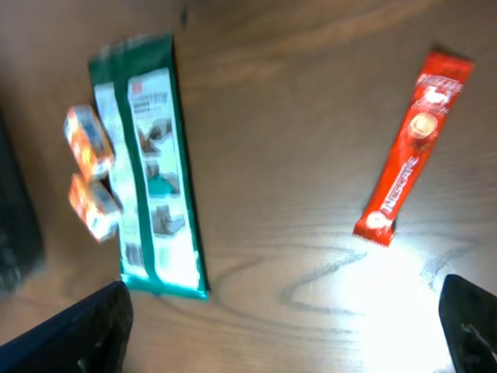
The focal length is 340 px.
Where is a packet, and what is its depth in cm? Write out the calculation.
Position in the image: (445, 70)
Opposite edges: (366, 238), (453, 56)
Span in pixels = √((453 − 366)² + (238 − 56)²) = 202 px
Physical span ≈ 15.9 cm
Distance from the camera = focal length × physical span / span in pixels = 340 × 15.9 / 202 = 26.8 cm
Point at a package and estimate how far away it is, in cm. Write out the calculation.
Position in the image: (133, 76)
Opposite edges: (128, 41), (163, 292)
Span in pixels = √((163 − 128)² + (292 − 41)²) = 253 px
Physical span ≈ 30.1 cm
Distance from the camera = focal length × physical span / span in pixels = 340 × 30.1 / 253 = 40.5 cm
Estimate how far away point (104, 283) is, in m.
0.488
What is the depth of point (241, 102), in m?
0.331
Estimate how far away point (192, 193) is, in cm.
38.0
